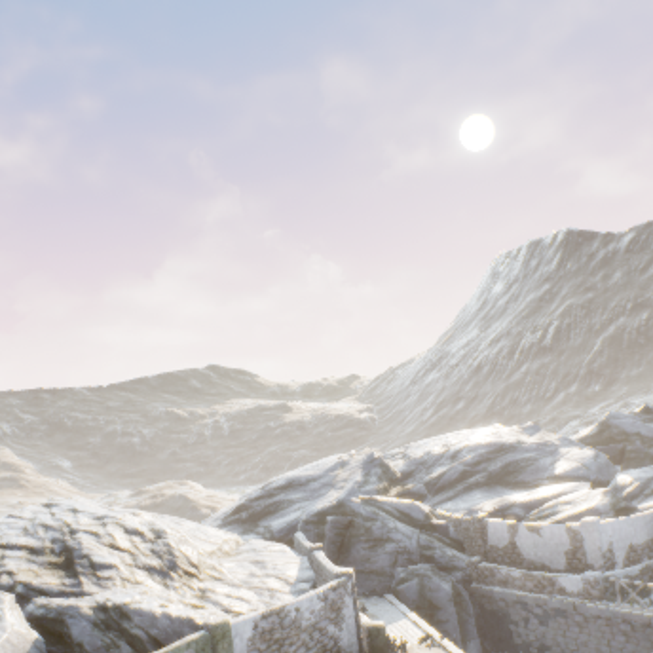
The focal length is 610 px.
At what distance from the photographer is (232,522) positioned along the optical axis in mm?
40590

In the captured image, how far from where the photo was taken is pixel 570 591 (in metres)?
25.0

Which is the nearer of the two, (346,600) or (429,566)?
(346,600)

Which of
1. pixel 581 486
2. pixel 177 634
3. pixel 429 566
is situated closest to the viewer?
pixel 177 634

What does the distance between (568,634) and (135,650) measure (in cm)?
1795

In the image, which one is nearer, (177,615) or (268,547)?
(177,615)

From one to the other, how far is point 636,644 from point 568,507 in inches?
392

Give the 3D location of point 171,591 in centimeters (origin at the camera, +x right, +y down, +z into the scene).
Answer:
(-617, 1075, 2307)

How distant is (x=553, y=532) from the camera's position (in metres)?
26.8

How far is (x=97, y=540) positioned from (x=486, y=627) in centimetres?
1862

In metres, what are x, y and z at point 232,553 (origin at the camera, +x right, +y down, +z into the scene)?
(-5.07, 12.47, 31.36)

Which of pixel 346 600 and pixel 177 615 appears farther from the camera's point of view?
pixel 346 600

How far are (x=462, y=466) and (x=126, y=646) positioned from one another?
27853 millimetres

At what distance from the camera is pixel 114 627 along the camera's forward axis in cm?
1810

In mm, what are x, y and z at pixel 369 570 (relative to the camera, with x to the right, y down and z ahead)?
(2184, 12853, 30040)

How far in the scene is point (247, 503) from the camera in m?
41.4

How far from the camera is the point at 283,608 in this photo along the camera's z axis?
19080 mm

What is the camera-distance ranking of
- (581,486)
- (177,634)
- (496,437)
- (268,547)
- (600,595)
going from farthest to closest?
(496,437)
(581,486)
(268,547)
(600,595)
(177,634)

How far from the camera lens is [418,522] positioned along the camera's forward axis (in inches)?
1259

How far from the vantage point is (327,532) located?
103 ft

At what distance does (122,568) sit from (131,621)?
5.30 m

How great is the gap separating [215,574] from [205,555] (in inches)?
81.7

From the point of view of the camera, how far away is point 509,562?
2863cm
